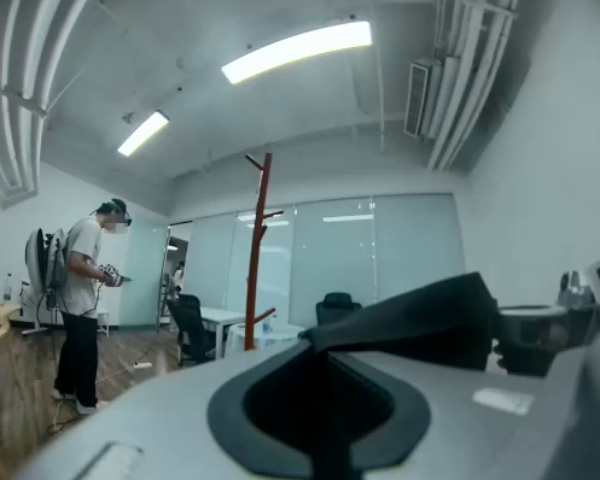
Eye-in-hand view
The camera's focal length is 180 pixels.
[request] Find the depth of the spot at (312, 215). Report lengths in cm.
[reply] The depth is 255.6 cm.
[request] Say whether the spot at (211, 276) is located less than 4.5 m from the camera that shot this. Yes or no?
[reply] Yes
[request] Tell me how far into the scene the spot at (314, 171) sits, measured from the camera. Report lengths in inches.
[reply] Estimated at 108.0 in.
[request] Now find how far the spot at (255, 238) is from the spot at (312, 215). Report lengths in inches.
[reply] They're about 76.9 in apart.
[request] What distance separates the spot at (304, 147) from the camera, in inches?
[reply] Its depth is about 116.2 in.
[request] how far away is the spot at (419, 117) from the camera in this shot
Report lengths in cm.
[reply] Approximately 157.4 cm.
